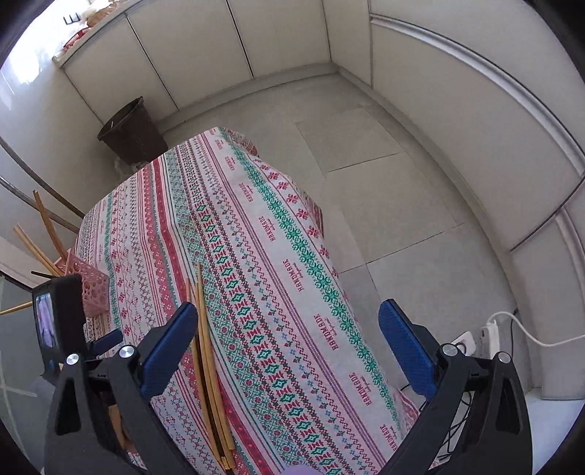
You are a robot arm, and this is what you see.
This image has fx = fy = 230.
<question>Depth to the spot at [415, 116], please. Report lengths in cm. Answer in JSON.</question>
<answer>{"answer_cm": 54.7}</answer>
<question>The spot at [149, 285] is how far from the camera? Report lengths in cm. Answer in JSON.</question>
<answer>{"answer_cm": 28.2}</answer>
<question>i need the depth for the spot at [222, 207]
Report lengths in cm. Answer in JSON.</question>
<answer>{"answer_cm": 30.9}</answer>
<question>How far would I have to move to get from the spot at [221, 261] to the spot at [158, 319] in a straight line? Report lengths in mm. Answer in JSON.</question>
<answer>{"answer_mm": 121}</answer>
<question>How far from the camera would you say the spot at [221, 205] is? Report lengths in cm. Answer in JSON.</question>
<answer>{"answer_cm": 31.0}</answer>
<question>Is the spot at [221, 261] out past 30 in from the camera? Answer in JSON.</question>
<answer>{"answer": false}</answer>
